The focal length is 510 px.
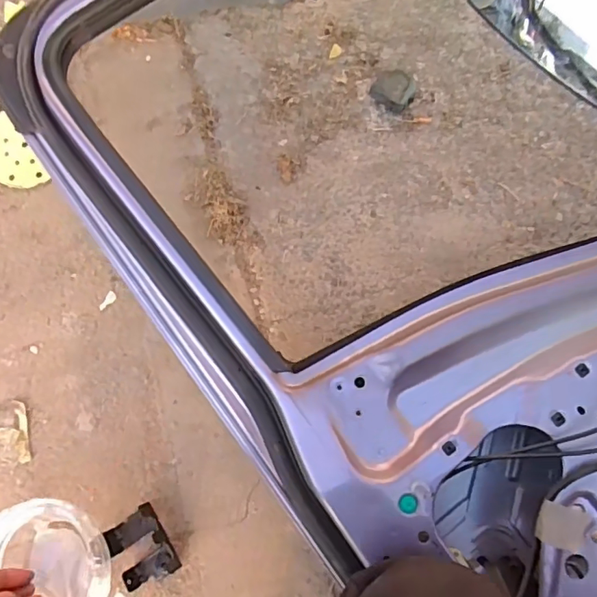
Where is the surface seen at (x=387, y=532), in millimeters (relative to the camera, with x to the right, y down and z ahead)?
(93, 244, 530)

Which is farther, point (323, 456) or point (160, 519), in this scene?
point (160, 519)

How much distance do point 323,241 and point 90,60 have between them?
0.544 m

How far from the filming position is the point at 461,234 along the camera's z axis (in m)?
0.794

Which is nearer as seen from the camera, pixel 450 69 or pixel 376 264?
pixel 376 264

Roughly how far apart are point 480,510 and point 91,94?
886 mm

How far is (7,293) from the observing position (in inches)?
30.54

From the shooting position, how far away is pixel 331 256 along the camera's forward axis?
782 millimetres

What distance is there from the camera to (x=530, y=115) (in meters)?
0.880

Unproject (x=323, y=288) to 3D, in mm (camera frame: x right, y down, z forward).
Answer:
(38, -15, 767)

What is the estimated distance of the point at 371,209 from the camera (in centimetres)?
81.1

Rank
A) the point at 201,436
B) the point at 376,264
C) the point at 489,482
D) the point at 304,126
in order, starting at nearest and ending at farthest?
the point at 489,482
the point at 201,436
the point at 376,264
the point at 304,126

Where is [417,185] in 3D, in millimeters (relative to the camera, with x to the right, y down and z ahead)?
(193, -184, 826)

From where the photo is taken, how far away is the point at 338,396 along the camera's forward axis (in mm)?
570

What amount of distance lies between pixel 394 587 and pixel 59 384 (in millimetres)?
535

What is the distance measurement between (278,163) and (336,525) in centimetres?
55.0

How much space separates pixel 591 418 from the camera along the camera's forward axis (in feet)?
1.789

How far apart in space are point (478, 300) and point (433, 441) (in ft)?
0.580

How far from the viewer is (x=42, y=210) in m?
0.824

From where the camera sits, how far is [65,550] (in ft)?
2.149

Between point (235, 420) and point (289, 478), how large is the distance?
0.093 metres

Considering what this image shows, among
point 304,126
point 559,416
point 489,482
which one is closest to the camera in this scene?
point 559,416

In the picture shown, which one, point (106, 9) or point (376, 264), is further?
point (376, 264)
